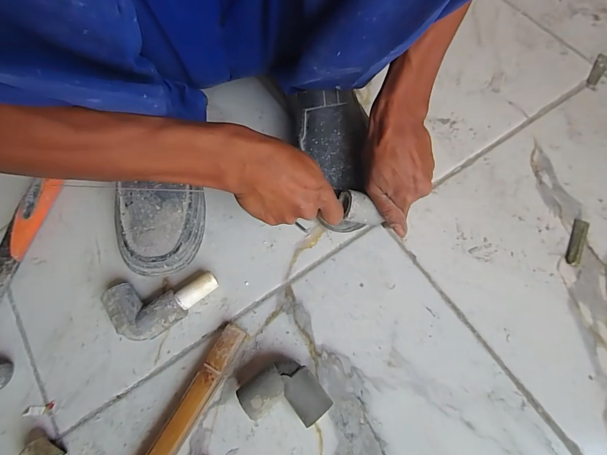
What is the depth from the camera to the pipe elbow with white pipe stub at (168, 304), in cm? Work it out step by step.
Edge pixels: (101, 301), (218, 286)
Real size across the view ≈ 12.5 cm
Size in the image = √((218 - 101)² + (301 - 286)²) = 118 px
Focal length ≈ 330 px
Depth = focal length × real size / size in the image = 330 × 12.5 / 118 = 35.0 cm
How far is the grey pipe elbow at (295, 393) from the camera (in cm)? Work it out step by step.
Edge pixels: (249, 417), (311, 372)
Real size across the view ≈ 7.4 cm
Size in the image = √((311 - 249)² + (417 - 372)²) = 77 px
Depth = focal length × real size / size in the image = 330 × 7.4 / 77 = 31.7 cm
